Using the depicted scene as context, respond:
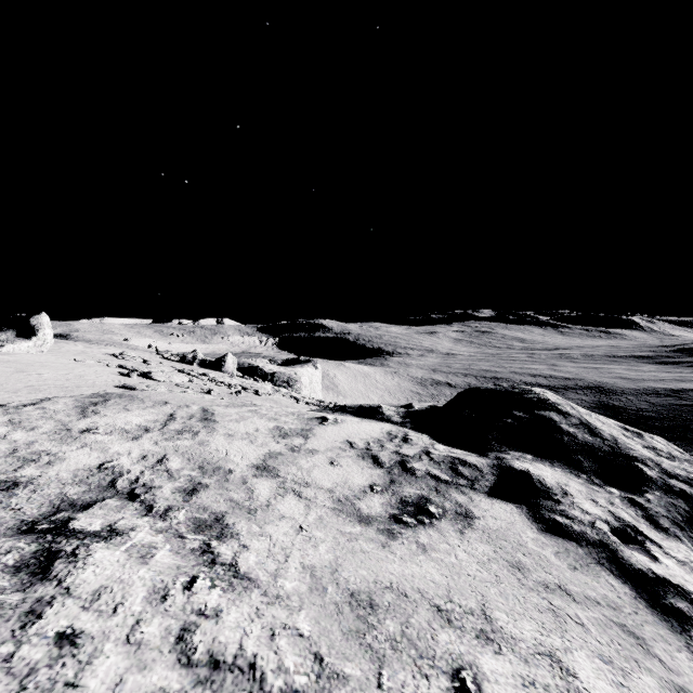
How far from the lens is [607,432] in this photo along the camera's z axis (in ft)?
31.9

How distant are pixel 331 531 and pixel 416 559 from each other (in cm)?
123

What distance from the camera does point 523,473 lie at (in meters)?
7.32

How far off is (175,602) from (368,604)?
1995 mm

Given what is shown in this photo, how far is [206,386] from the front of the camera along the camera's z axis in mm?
23406

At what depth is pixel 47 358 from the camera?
18.5 metres

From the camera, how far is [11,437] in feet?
20.9

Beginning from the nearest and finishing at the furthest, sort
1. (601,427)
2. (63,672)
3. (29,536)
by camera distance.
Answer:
(63,672), (29,536), (601,427)

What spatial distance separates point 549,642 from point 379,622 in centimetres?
190

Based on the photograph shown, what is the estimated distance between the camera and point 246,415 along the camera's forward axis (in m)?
9.55

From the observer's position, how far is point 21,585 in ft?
10.5

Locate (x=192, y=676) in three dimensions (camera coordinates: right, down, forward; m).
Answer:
(-1.22, 2.60, 2.73)

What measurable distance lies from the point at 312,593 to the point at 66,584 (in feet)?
7.74

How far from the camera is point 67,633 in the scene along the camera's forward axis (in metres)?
2.79

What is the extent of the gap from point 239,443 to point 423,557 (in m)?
4.47

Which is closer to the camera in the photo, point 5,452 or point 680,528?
point 5,452

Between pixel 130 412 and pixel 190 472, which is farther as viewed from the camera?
pixel 130 412

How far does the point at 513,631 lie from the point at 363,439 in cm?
521

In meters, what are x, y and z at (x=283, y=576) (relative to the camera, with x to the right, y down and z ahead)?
(-0.73, 2.65, 3.99)

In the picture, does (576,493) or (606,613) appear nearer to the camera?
(606,613)

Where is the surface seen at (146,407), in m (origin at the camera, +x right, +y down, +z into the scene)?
(-5.23, 1.60, 9.07)

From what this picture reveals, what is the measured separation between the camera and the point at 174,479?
18.9 ft

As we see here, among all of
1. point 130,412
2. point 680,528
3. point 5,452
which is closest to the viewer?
point 5,452
